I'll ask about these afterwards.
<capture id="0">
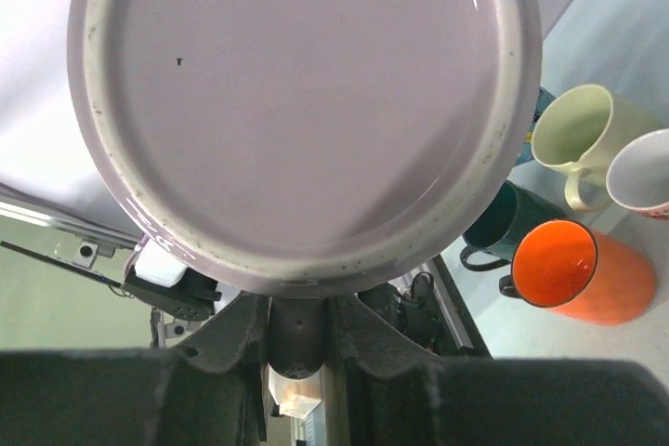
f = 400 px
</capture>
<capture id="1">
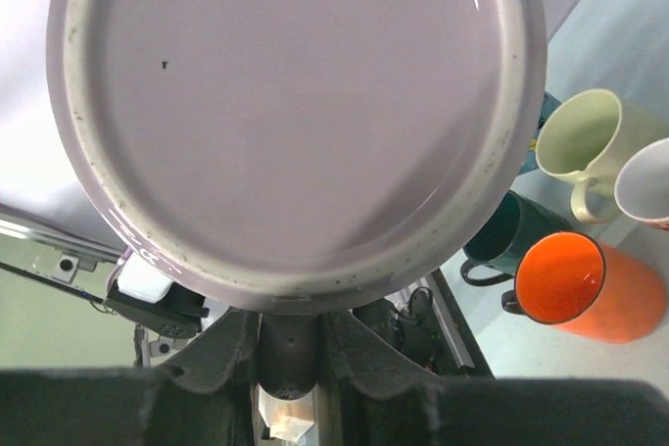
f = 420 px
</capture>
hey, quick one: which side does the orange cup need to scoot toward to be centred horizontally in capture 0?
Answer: Left.
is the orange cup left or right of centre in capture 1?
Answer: Right.
